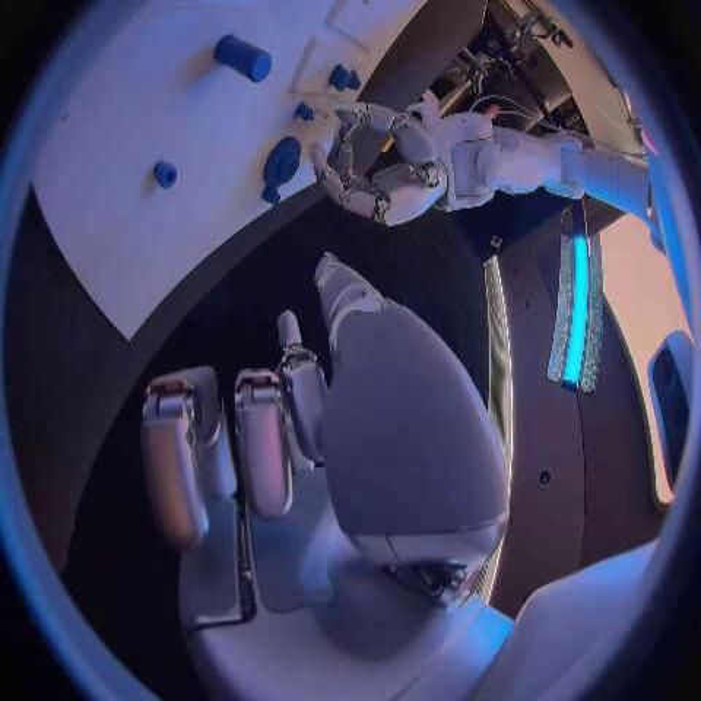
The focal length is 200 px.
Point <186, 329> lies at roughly 0.254 m from the camera.
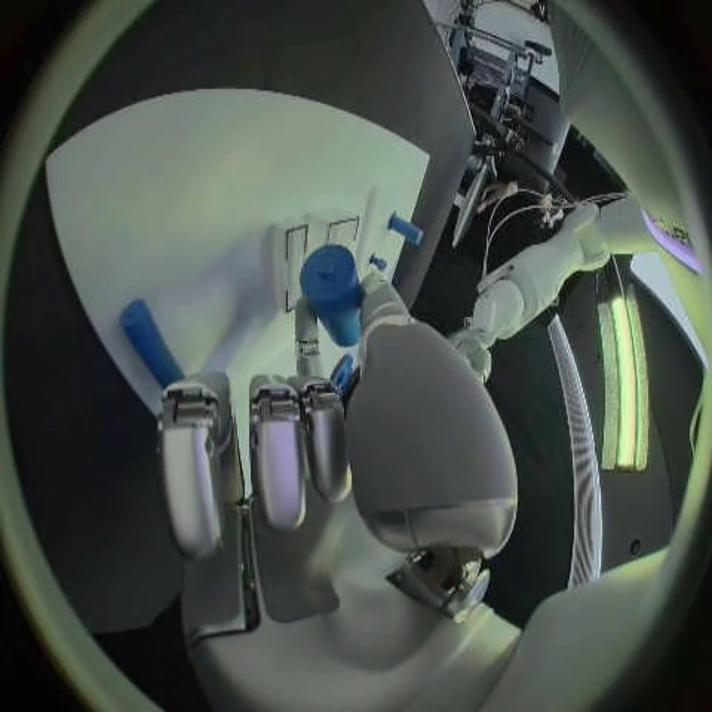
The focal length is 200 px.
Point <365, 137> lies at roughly 0.130 m from the camera.
